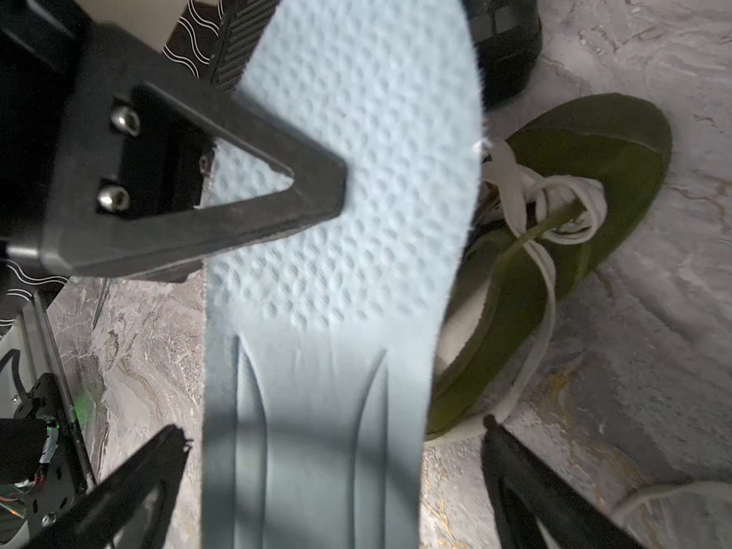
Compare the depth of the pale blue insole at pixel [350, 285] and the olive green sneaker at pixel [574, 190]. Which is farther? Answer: The olive green sneaker
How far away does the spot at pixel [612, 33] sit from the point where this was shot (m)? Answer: Roughly 0.283 metres
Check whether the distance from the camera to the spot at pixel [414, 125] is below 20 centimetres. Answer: Yep
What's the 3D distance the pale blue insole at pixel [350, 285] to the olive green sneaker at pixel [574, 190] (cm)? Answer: Roughly 12.4 centimetres
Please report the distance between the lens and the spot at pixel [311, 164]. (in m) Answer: Roughly 0.085 metres
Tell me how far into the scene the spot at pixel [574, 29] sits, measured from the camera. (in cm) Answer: Roughly 29.8 centimetres
